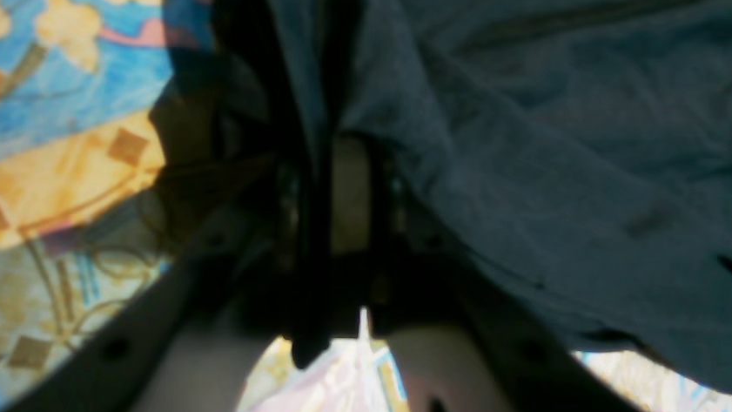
Taking depth into account, what's the distance between point (545, 385) and point (392, 391) in centimetres? 11.4 cm
how far away is point (74, 179) from the camera in this shot
In centimetres, please. 10.4 cm
dist point (360, 225) to point (74, 179) in centimetres? 6.7 cm
depth check: point (60, 230) vs point (545, 385), which is farther Point (60, 230)
Depth estimate for point (644, 96), please. In centimetres, please. 20.8 cm
Compute the depth of point (360, 225) in camera coordinates. In centimetres, please. 9.8 cm
depth of point (5, 122)
In centimetres, please. 9.5 cm
depth of point (392, 391)
In centimetres, please. 16.7 cm
